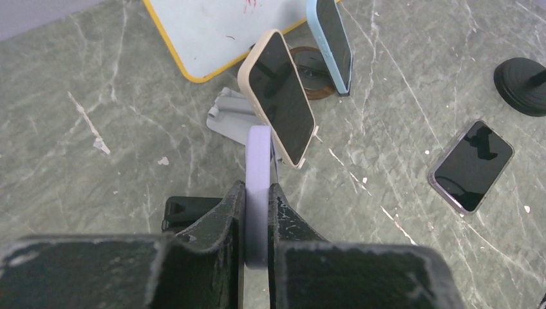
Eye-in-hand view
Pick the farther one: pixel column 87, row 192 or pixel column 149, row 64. pixel column 149, row 64
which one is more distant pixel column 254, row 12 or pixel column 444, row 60 pixel column 444, row 60
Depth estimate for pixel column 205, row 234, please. 8.2 cm
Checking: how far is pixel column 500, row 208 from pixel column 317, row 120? 28.5 cm
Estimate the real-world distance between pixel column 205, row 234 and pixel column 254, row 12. 36.1 cm
